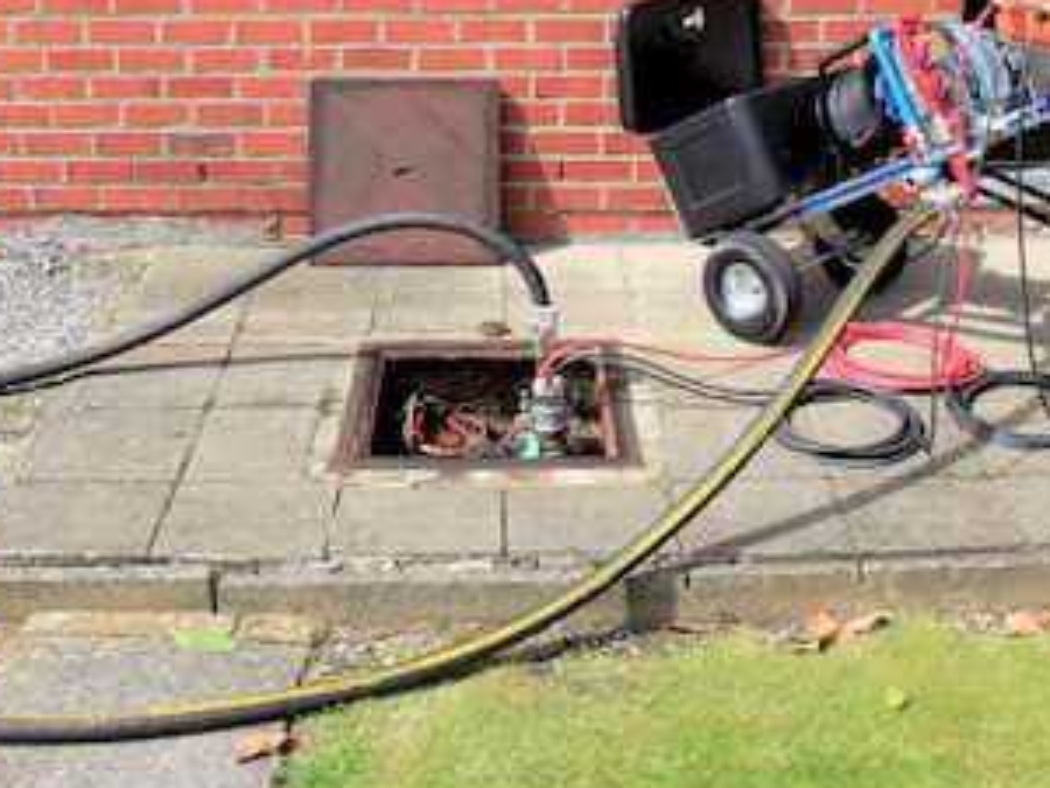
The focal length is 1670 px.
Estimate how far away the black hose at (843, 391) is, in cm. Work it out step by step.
Endpoints: (786, 413), (926, 443)
Real size ≈ 35.5 cm
Apparent size = sqrt((926 - 786)^2 + (443 - 413)^2) = 143 px
Distance = focal length * real size / apparent size = 1670 * 35.5 / 143 = 414.6 cm
